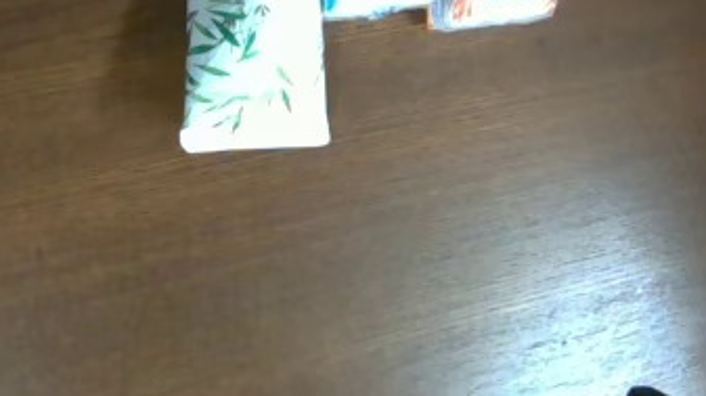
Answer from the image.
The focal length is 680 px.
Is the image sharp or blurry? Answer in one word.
Blurry
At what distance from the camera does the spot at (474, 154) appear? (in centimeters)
It's roughly 33.9 centimetres from the lens.
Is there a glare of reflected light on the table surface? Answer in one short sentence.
Yes, light is reflecting off the lower right part of the table.
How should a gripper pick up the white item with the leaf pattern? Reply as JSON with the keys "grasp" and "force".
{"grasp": "close the jaws across its two long sides", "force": "gentle, in case it is soft"}
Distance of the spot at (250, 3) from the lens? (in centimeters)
About 25.7 centimetres.
